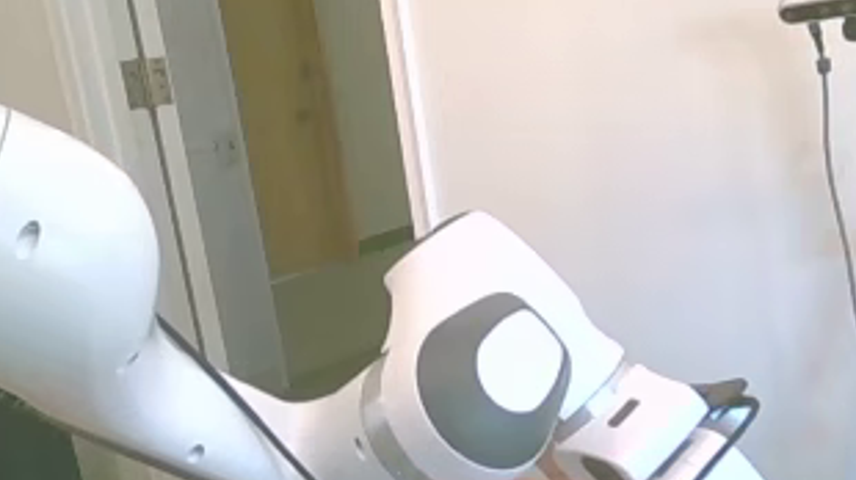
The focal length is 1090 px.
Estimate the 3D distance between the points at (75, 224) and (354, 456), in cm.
20.2
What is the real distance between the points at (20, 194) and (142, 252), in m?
0.057
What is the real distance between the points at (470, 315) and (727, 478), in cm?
16.3
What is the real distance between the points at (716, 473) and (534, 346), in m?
0.119
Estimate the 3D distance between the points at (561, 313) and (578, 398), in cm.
5.0
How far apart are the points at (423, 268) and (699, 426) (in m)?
0.175
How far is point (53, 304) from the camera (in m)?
0.432
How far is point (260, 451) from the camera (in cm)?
59.0
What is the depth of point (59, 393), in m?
0.478
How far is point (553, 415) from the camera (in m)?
0.570
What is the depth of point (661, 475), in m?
0.587
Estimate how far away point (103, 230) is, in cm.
44.2
